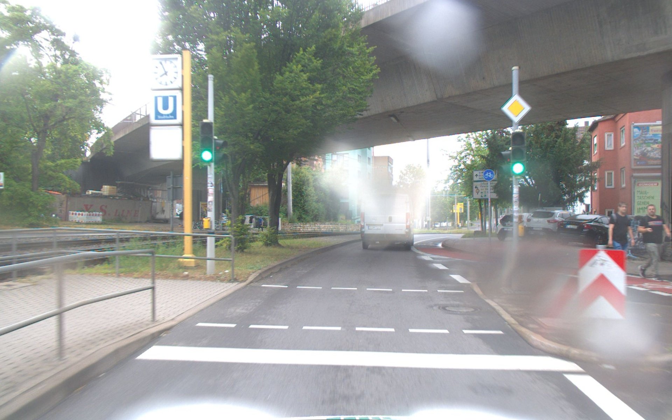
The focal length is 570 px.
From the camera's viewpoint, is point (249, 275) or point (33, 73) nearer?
point (249, 275)

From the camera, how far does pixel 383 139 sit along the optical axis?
37.9 metres

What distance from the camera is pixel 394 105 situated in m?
28.7

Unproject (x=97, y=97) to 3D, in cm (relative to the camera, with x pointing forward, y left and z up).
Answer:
(4070, 1757, 751)

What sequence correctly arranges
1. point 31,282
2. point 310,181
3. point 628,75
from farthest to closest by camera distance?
point 310,181 > point 628,75 > point 31,282

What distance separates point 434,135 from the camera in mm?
35692

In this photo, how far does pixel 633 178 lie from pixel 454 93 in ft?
64.7

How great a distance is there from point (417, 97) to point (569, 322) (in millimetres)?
20346

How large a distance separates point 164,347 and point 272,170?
12333 millimetres

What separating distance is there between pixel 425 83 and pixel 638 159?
65.9 feet

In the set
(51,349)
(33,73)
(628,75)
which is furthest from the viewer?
(33,73)

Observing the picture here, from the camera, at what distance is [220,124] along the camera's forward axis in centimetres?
1362

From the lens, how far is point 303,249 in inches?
806

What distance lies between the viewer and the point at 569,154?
3823 cm

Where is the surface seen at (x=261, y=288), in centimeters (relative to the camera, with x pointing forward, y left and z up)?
(1095, 156, -151)

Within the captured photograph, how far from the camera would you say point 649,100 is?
25063mm

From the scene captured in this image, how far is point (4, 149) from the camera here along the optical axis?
121 ft

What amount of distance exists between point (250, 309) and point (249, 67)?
6.63 meters

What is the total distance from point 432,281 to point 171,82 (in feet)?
24.1

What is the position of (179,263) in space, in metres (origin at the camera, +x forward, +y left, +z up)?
(13.69, 3.93, -1.32)

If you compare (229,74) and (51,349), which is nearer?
(51,349)

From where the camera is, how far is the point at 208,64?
1320cm

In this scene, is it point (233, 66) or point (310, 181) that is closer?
point (233, 66)
